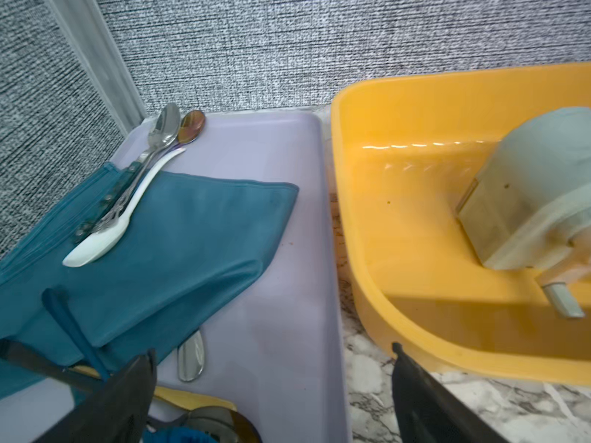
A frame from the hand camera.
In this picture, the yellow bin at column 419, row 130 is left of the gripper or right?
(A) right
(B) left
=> (A)
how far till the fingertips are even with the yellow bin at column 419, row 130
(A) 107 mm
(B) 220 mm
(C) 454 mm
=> (B)
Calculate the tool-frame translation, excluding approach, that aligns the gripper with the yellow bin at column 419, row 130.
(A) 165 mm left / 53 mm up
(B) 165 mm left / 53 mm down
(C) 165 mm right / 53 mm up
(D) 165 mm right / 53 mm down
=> (C)
